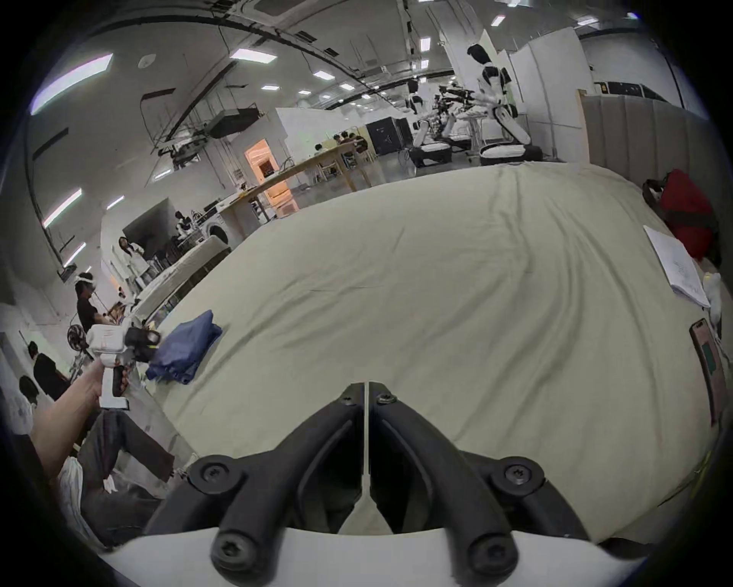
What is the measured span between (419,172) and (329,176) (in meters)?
4.130

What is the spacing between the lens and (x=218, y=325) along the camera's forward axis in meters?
0.467

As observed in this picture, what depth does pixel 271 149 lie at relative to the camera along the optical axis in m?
5.730

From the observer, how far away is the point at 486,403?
0.540 ft

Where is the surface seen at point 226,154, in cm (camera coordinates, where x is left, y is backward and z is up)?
(499.9, -561.3, 496.8)

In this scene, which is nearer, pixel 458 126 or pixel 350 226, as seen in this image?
pixel 350 226

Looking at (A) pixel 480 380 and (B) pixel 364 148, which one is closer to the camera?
(A) pixel 480 380

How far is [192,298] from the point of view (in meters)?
0.798

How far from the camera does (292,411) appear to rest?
22.8 centimetres

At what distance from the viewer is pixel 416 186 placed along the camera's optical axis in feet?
2.554

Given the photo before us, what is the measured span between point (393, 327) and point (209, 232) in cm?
317.9

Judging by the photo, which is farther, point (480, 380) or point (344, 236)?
point (344, 236)

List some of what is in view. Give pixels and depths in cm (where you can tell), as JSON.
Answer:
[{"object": "shirt", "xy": [187, 345], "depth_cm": 37.5}, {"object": "phone", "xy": [709, 365]}, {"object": "red bag", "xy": [690, 209]}]

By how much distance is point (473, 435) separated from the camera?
14.9 cm

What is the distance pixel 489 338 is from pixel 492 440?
11.2 centimetres

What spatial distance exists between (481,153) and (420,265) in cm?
240.3

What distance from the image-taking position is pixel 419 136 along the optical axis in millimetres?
2899

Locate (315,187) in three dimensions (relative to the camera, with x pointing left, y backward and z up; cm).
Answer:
(157.5, -604.2, 328.9)
